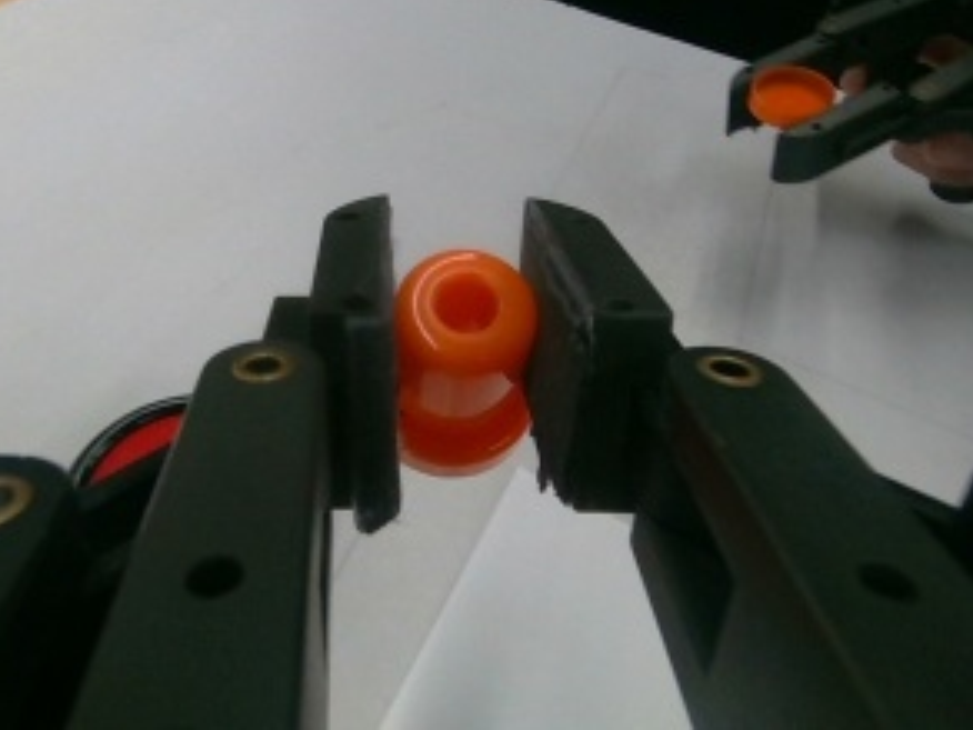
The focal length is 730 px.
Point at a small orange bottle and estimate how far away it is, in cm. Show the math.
Location: (468, 318)
Opposite edges: (466, 251), (466, 471)
Size in the image = 471 - 251 = 220 px
Actual size ≈ 3.0 cm
Distance = focal length * actual size / size in the image = 730 * 3.0 / 220 = 10.0 cm
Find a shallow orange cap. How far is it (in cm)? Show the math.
Location: (791, 88)
Opposite edges: (751, 98), (834, 98)
Size in the image = 834 - 751 = 83 px
Actual size ≈ 2.8 cm
Distance = focal length * actual size / size in the image = 730 * 2.8 / 83 = 24.6 cm
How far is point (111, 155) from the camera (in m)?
0.30
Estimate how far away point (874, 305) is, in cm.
30.3
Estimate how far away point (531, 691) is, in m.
0.18
